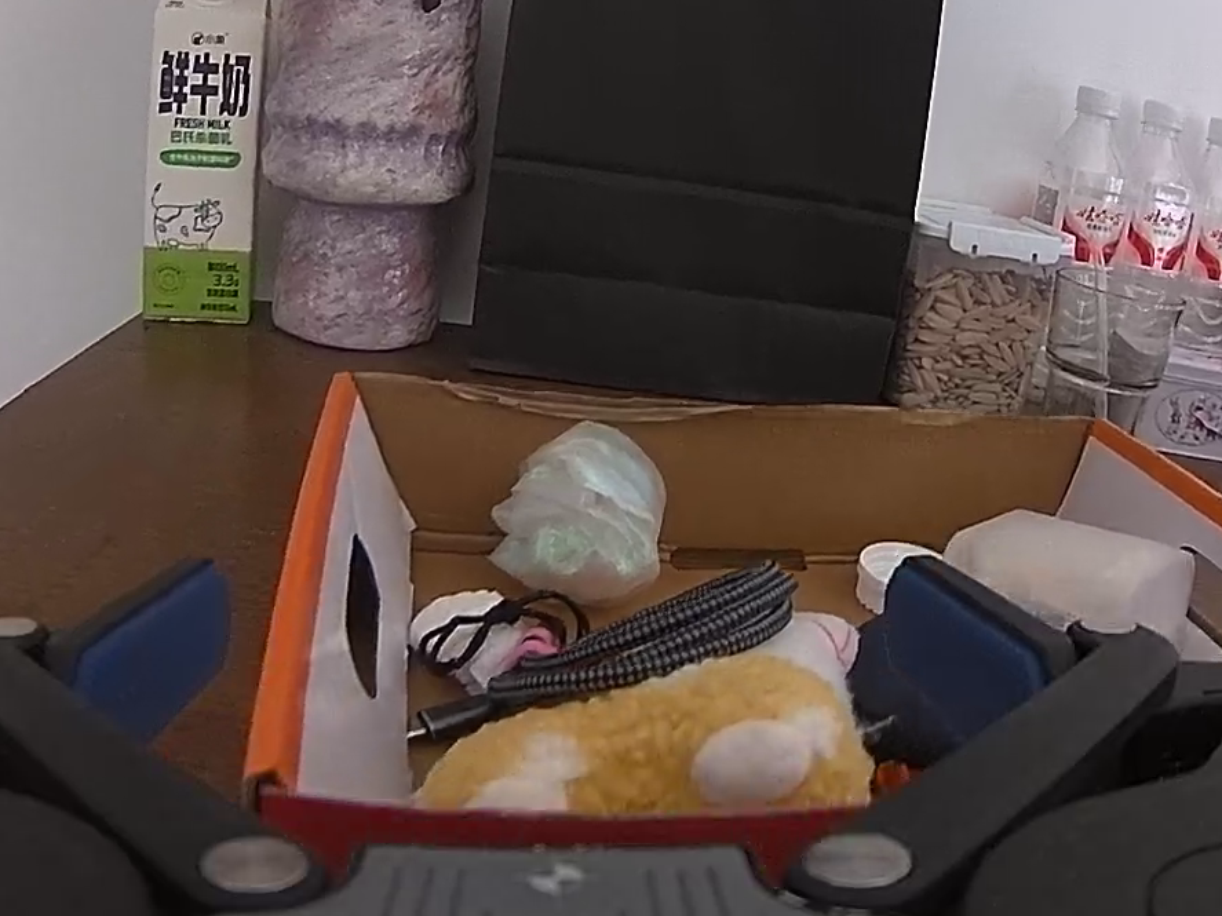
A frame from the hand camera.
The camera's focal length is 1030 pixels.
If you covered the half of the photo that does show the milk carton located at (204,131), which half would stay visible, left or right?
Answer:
right
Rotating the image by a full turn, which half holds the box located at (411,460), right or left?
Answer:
left
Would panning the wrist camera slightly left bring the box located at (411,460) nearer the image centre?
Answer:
yes
